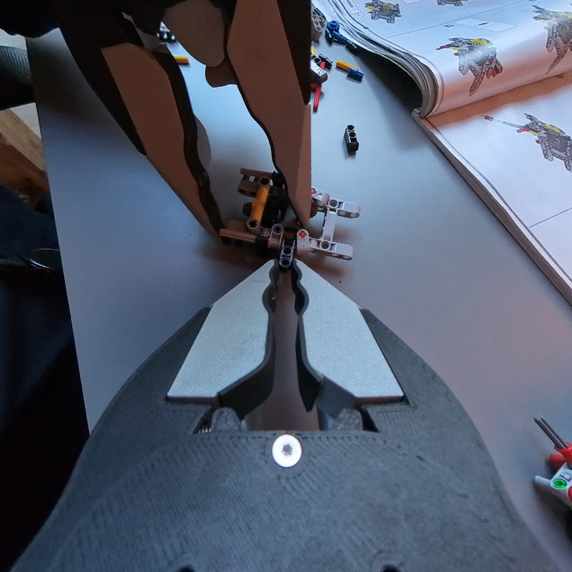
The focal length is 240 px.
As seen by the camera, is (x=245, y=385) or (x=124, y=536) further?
(x=245, y=385)

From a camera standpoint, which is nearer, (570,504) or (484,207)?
(570,504)

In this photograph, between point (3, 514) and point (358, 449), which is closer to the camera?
point (358, 449)

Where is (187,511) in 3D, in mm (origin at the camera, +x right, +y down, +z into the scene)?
(-17, 39, 42)

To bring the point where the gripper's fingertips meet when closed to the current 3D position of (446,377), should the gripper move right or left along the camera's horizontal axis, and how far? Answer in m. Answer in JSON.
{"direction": "right", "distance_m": 0.099}

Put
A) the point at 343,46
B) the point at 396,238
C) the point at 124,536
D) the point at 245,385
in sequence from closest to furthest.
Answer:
the point at 124,536 → the point at 245,385 → the point at 396,238 → the point at 343,46

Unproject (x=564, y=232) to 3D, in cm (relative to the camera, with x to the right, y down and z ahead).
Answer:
(20.7, -3.9, 17.8)

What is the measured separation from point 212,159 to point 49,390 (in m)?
0.206

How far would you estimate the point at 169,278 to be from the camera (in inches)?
6.47

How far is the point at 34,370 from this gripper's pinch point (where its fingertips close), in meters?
0.178

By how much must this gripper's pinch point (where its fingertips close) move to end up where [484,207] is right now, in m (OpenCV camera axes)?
(0.158, -0.048, 0.038)

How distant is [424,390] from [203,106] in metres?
0.270

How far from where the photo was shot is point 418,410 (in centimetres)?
6.2

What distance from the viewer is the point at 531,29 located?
202 mm

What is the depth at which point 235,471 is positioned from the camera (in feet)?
0.153

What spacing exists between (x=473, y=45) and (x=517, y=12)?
83mm

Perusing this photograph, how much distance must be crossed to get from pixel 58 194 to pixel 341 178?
22.0 cm

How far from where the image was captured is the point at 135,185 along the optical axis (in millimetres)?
188

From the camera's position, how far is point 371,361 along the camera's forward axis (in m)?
0.075

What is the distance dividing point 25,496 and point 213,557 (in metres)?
0.232

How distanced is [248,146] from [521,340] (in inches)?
9.68

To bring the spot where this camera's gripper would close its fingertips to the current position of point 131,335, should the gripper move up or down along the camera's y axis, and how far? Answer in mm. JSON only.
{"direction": "down", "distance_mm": 45}

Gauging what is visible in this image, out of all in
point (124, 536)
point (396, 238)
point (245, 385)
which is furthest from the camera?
point (396, 238)

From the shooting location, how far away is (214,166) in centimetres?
19.7

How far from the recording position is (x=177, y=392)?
65 mm

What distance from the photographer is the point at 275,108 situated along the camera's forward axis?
110 millimetres

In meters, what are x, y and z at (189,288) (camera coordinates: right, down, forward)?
(-0.065, 0.002, 0.162)
